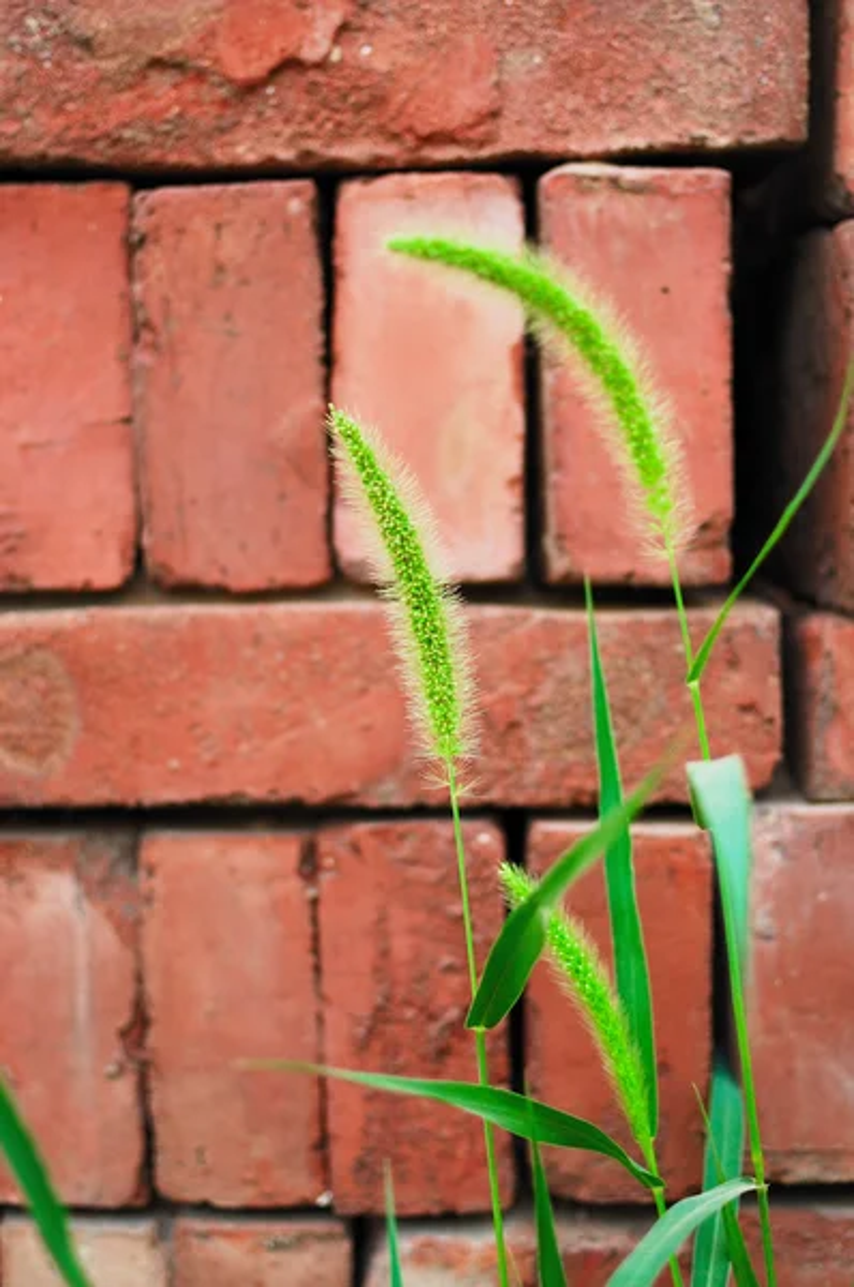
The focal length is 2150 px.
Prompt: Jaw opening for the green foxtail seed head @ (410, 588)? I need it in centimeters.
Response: The green foxtail seed head @ (410, 588) measures 1.2 centimeters across.

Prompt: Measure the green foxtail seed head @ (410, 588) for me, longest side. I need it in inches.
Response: The actual length of the green foxtail seed head @ (410, 588) is close to 3.0 inches.

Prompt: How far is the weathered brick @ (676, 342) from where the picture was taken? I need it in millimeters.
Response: The range from the camera to the weathered brick @ (676, 342) is 623 millimeters.

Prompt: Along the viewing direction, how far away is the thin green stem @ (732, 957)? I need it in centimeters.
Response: In this image, the depth of the thin green stem @ (732, 957) is roughly 45.4 centimeters.

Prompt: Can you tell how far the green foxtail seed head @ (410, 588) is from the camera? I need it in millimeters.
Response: The range from the camera to the green foxtail seed head @ (410, 588) is 452 millimeters.

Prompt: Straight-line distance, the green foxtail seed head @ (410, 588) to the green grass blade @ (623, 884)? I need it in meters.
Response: The 3D distance between the green foxtail seed head @ (410, 588) and the green grass blade @ (623, 884) comes to 0.083 meters.

